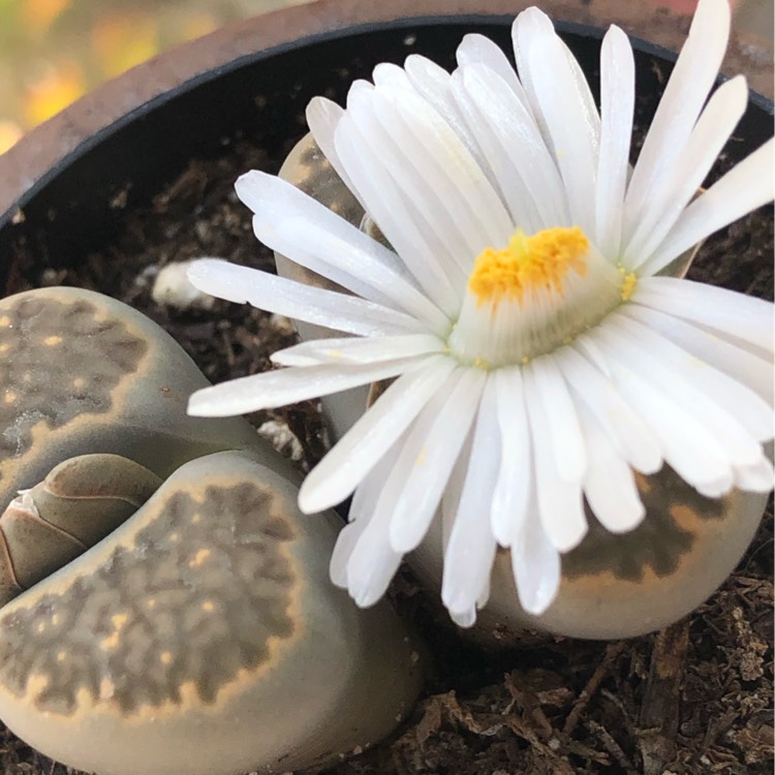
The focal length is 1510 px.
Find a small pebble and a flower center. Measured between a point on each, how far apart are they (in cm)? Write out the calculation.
Small pebble: at (179, 289), depth ≈ 15.2 cm
Flower center: at (534, 297), depth ≈ 8.8 cm
Offset across the image ≈ 3.0 cm
Depth offset = 15.2 - 8.8 = 6.4 cm
Distance = √(offset across the image² + depth offset²) = √(3.0² + 6.4²) = 7.1 cm
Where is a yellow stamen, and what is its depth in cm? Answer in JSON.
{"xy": [529, 265], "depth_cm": 8.7}
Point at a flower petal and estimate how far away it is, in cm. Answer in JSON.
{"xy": [468, 518], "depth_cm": 8.5}
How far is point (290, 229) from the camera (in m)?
0.097
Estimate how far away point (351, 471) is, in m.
0.085
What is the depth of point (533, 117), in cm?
9.8
